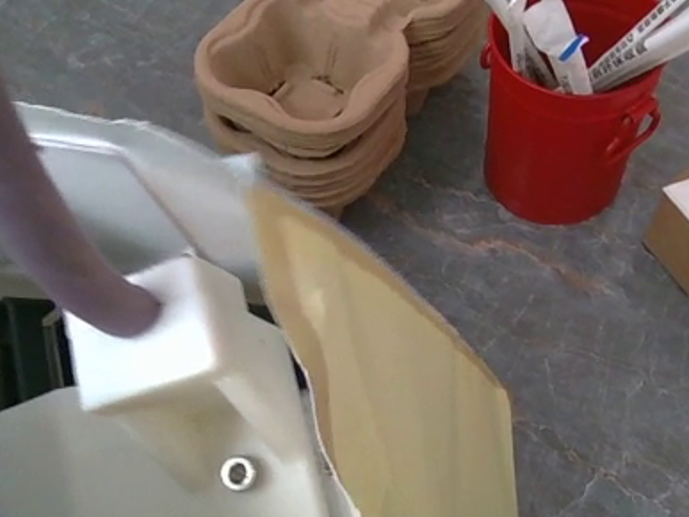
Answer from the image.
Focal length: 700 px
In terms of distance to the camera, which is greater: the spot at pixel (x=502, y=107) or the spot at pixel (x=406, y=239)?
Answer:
the spot at pixel (x=406, y=239)
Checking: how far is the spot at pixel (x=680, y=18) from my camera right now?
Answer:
312mm
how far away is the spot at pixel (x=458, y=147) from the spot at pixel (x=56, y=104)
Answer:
311mm
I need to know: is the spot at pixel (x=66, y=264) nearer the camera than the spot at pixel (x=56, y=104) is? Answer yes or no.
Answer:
yes
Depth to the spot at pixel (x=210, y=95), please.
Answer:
381mm
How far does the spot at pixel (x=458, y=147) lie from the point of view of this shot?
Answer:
486mm
